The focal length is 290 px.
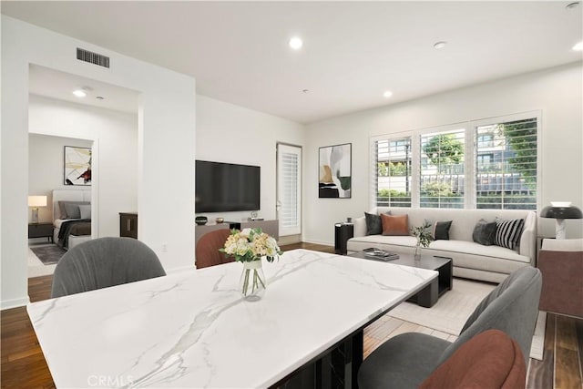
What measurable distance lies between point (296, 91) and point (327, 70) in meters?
0.89

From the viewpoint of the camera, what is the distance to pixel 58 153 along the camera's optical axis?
17.3ft

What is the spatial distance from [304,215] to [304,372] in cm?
576

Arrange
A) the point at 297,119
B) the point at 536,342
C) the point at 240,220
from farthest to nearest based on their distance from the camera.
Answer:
the point at 297,119
the point at 240,220
the point at 536,342

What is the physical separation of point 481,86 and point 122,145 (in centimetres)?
586

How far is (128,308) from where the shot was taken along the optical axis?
98 cm

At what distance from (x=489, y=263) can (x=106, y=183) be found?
5637 millimetres

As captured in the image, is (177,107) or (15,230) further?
(177,107)

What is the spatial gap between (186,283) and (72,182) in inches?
222

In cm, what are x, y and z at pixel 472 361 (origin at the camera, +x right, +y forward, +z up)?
(30, 49, -28)

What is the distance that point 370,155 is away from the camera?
5.75 meters

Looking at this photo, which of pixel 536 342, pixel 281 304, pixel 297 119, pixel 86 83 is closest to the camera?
pixel 281 304

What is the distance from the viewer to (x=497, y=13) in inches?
108

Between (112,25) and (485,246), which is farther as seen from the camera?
(485,246)

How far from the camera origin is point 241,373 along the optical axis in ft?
2.00

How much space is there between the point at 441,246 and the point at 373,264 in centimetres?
281

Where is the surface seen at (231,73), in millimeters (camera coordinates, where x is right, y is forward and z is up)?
(-835, 4090, 1696)

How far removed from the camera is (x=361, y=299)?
3.49ft

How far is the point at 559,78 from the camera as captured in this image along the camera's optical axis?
3867 mm

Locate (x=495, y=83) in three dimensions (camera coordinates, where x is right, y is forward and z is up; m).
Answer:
(3.05, 4.37, 1.66)

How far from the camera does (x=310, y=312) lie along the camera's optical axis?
940 millimetres

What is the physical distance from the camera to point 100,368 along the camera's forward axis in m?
0.64

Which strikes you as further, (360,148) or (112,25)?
(360,148)
